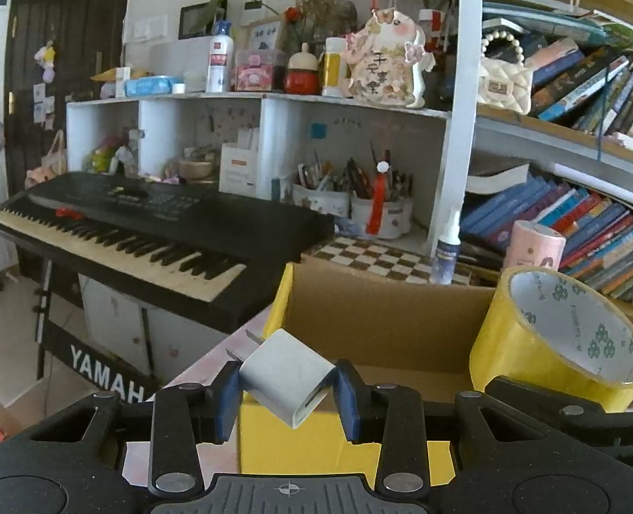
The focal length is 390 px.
Is point x=98, y=186 nearer to the point the photo was taken from than point x=503, y=195? Yes or no?
No

How far away does point x=142, y=215 sit from the point where this was shot in m?
0.76

How far do you reckon point x=98, y=186 is from point x=503, y=195 in m?
0.97

Which is the closer of the two, point x=65, y=151 or point x=374, y=131?
point x=374, y=131

what depth is point x=500, y=125 at
In m, please.
0.68

What's the camera's distance to point x=241, y=219 in m?
0.75

Give me the direct distance from point x=500, y=125 to point x=142, y=215. In m, please.
0.76

